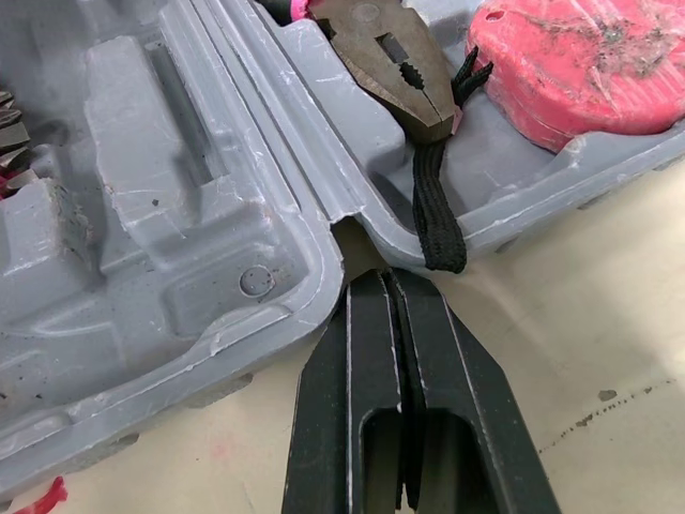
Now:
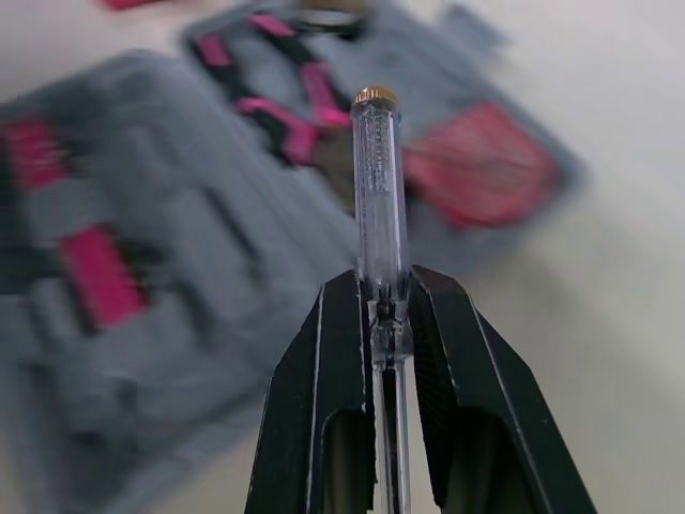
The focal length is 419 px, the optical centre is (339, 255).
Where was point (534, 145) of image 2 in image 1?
out of view
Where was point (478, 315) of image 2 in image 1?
on the gripper
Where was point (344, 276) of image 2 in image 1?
on the gripper
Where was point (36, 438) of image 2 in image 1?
out of view
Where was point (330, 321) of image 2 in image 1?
on the gripper
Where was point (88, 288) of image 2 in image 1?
out of view
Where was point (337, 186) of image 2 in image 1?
[352, 47]
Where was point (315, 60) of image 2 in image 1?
out of view
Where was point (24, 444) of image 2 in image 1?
out of view
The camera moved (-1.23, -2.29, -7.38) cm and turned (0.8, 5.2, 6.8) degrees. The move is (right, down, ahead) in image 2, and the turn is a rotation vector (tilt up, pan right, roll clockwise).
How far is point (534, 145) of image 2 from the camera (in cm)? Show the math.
Same point in image 1: out of view, so can't triangulate
Depth ≈ 19.8 cm
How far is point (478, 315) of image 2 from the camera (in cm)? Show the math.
Same point in image 1: it moves with the camera, so can't triangulate
Depth ≈ 7.0 cm
